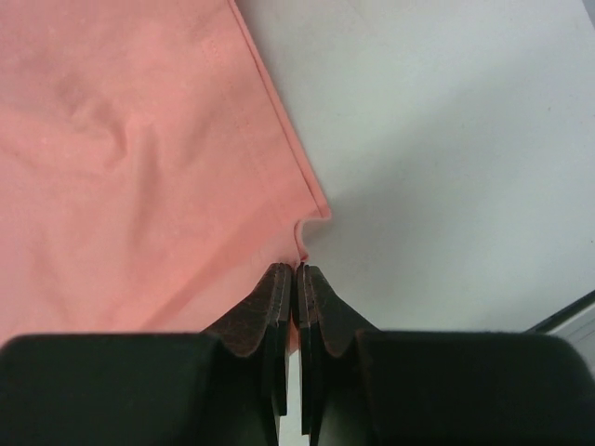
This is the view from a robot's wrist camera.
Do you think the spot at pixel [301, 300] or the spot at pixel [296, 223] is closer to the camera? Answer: The spot at pixel [301, 300].
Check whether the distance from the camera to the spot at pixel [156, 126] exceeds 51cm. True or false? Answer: False.
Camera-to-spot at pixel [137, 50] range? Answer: 20.7cm.
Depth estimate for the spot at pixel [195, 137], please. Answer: 20.9cm.
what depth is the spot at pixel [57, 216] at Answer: 21.3cm.
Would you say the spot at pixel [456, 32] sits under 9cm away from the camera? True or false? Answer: False.
